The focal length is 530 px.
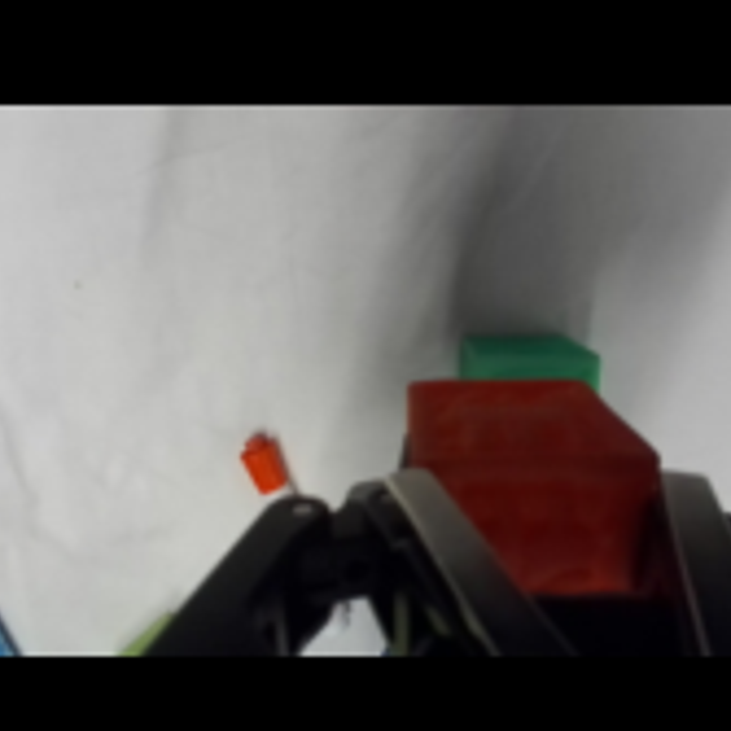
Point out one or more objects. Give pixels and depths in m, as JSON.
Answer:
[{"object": "green cube", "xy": [531, 356], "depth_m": 0.229}, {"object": "red cube", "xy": [536, 488], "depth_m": 0.113}]

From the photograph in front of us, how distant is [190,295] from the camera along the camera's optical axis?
0.278 meters

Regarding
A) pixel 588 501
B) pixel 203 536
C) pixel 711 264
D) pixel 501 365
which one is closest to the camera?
pixel 588 501

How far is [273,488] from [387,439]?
0.066 m

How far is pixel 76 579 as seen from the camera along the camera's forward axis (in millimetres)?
317

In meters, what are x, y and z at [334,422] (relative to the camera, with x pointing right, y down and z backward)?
(-0.016, 0.031, -0.287)

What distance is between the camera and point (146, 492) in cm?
30.2

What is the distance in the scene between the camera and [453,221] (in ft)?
0.859

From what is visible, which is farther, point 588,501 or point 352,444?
point 352,444

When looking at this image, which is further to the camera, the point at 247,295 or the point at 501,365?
the point at 247,295

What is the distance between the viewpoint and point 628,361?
271mm

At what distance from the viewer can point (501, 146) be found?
254mm

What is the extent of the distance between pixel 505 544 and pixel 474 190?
191 mm

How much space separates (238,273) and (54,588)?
22.0 cm

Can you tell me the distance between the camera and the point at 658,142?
0.816ft

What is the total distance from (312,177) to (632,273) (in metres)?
0.166

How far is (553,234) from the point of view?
0.260 meters

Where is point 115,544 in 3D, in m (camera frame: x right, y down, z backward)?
(-0.144, 0.104, -0.311)
